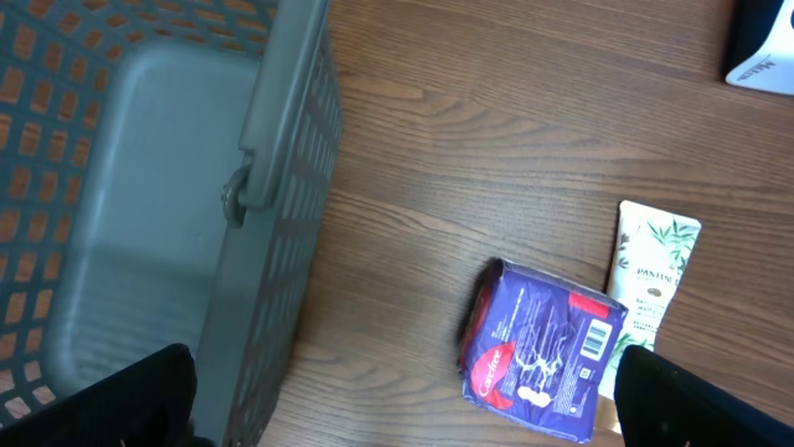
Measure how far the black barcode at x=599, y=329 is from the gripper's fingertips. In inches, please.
12.3 inches
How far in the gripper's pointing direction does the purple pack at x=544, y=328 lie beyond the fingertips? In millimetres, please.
203 millimetres
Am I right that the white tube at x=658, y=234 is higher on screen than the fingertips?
Yes
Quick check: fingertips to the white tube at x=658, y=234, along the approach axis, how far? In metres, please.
0.272 metres
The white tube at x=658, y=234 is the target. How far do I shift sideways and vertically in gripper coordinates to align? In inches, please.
9.8 inches to the right; 4.1 inches down
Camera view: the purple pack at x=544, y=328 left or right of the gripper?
Right
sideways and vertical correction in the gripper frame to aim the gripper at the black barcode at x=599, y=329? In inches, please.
6.9 inches to the right; 6.4 inches down
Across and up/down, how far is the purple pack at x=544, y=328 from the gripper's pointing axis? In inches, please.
5.0 inches to the right; 6.3 inches down
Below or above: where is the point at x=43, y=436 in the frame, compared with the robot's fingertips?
Below
